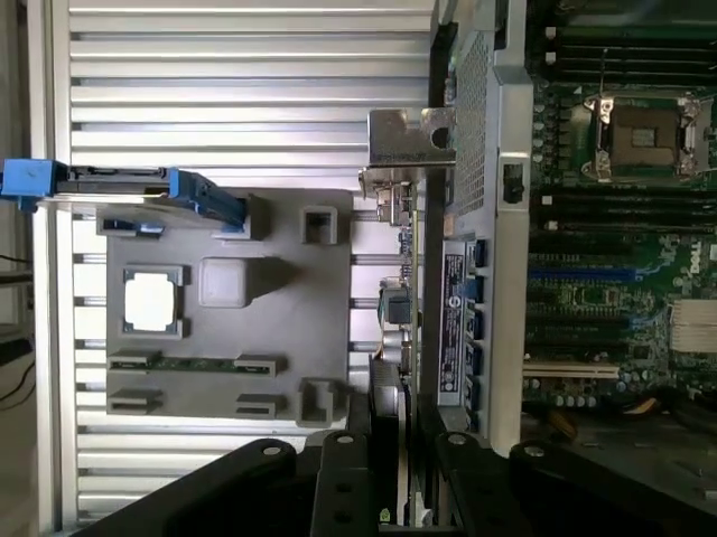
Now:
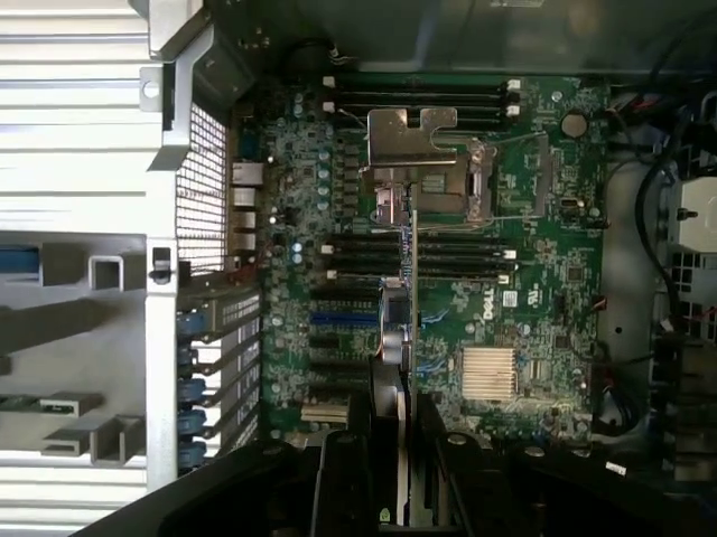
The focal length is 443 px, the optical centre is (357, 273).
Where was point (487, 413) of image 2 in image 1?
[694, 368]
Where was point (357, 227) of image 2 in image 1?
[568, 181]
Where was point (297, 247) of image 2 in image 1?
hidden
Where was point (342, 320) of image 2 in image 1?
[550, 274]
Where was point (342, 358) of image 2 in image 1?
[549, 313]
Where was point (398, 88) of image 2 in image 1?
[611, 42]
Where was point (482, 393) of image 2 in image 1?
[691, 346]
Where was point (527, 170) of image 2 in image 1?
out of view
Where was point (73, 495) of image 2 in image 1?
hidden
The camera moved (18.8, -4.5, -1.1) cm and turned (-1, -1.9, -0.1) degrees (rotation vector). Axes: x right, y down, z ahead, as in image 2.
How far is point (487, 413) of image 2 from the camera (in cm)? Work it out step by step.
In image 1: (694, 368)
Lens distortion: small
Without the rotation = (694, 368) rotated by (1, 1.9, 0.1) degrees = (716, 363)
Disparity in x = 716 - 487 = 229 px
Pixels from centre = 716 - 357 = 359 px
Depth = (focal length * move right - pixels from centre * move ahead) / disparity = (443 * 18.8 - 359 * (-1.1)) / 229 = (8328.4 - (-394.9)) / 229 = 8723.3 / 229 = 38.1 cm
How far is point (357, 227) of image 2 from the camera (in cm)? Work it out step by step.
In image 1: (568, 181)
Lens distortion: small
Without the rotation = (568, 181) rotated by (1, 1.9, 0.1) degrees = (587, 172)
Disparity in x = 587 - 357 = 230 px
Pixels from centre = 587 - 357 = 230 px
Depth = (focal length * move right - pixels from centre * move ahead) / disparity = (443 * 18.8 - 230 * (-1.1)) / 230 = (8328.4 - (-253)) / 230 = 8581.4 / 230 = 37.3 cm
